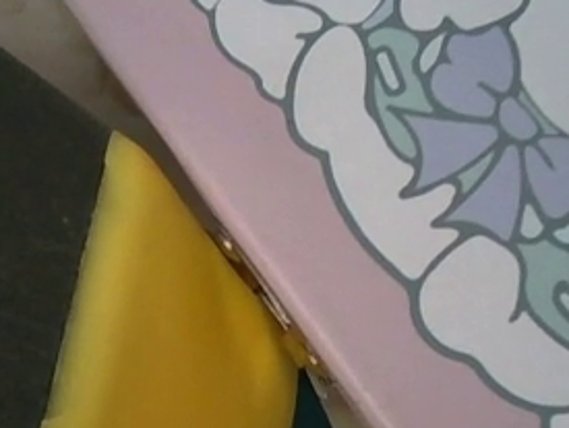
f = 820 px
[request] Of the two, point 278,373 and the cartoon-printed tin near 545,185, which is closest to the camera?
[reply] The cartoon-printed tin near 545,185.
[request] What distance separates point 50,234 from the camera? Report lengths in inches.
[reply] 2.8 in.
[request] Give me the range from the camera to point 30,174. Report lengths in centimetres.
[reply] 7.2 cm.
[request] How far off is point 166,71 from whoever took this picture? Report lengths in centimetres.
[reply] 8.3 cm.
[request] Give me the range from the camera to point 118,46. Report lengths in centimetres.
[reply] 8.5 cm.
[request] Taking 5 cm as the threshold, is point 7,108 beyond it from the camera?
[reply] Yes.
